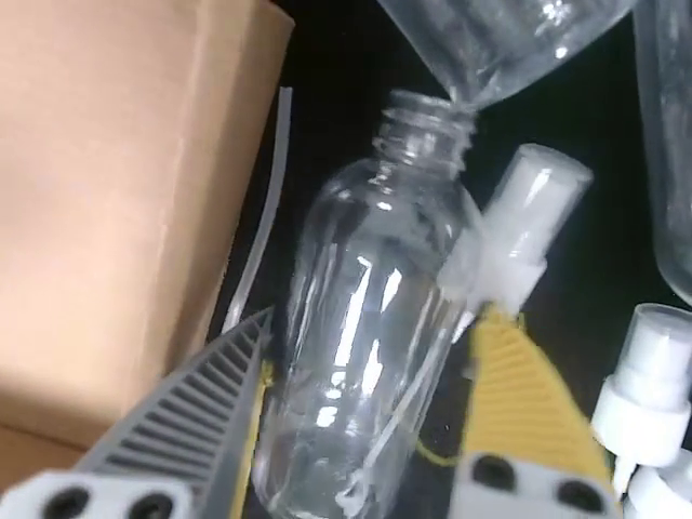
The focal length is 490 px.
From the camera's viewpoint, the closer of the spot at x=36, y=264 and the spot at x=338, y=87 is the spot at x=338, y=87.
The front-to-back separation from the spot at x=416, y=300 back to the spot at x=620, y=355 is 46 millimetres.
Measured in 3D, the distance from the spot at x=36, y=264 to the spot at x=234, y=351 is 85 millimetres.
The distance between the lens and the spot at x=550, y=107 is 122 millimetres.
